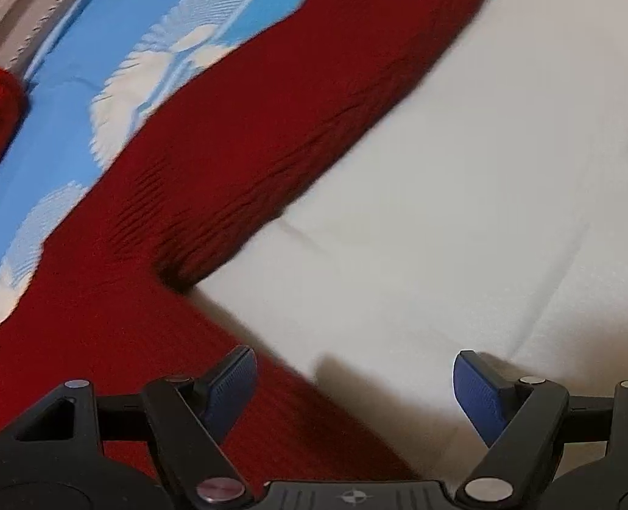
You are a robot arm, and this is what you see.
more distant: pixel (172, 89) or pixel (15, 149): pixel (15, 149)
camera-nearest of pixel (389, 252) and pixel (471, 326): pixel (471, 326)
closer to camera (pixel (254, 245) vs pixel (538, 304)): pixel (538, 304)
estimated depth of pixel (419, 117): 238 millimeters
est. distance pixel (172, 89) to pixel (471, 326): 338 millimeters
